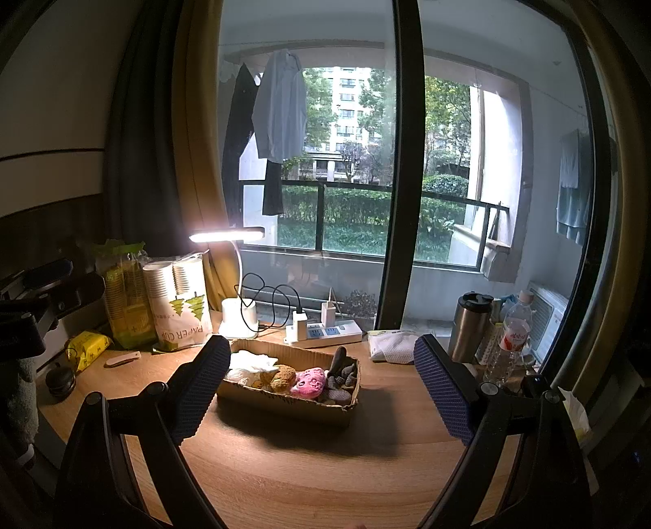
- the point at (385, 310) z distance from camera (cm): 71.0
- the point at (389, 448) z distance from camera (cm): 31.9
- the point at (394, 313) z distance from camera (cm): 70.9
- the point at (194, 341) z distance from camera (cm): 53.6
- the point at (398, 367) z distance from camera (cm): 52.4
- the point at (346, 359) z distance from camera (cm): 46.0
